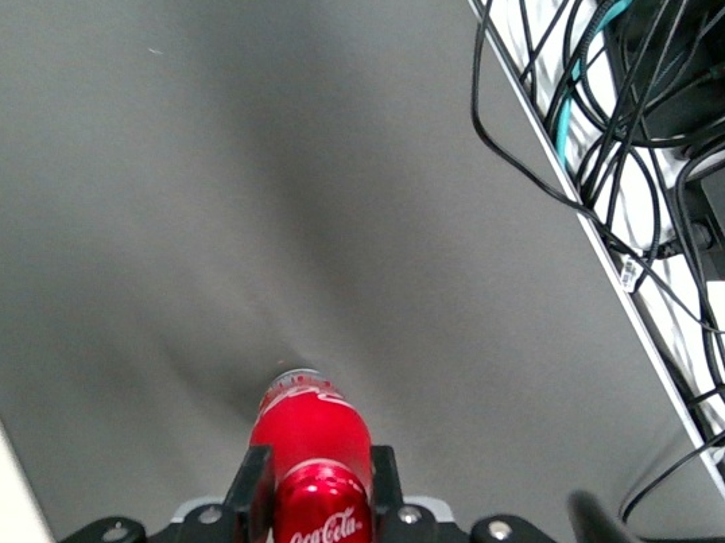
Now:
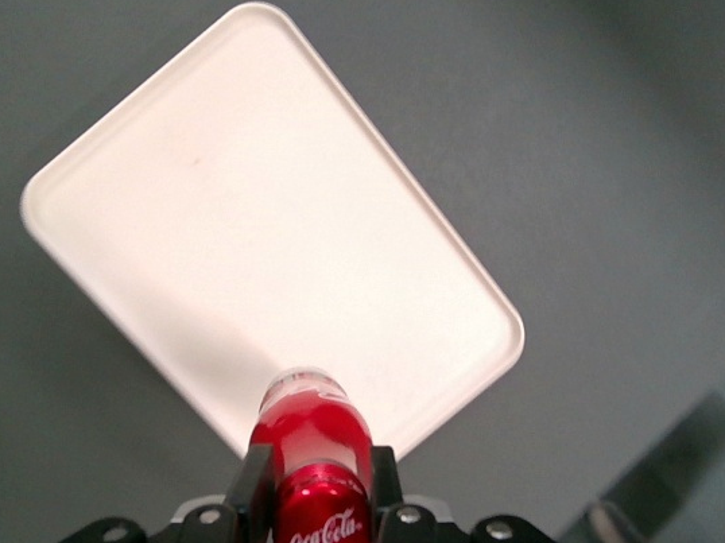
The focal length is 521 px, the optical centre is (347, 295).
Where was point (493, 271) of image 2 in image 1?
out of view
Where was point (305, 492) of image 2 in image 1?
moved
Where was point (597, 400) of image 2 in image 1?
out of view
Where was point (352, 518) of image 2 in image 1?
moved
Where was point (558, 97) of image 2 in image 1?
hidden
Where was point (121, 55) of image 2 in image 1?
out of view
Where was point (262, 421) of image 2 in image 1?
moved
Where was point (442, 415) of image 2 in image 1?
out of view
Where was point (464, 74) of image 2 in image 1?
[187, 451]
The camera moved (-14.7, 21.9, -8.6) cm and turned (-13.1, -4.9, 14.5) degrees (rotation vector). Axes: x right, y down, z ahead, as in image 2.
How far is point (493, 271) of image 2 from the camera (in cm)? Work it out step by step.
Same point in image 1: out of view, so can't triangulate
Estimated depth ≈ 44.6 cm
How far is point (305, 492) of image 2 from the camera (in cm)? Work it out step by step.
Same point in image 1: it moved, so can't triangulate
Estimated depth ≈ 13.1 cm
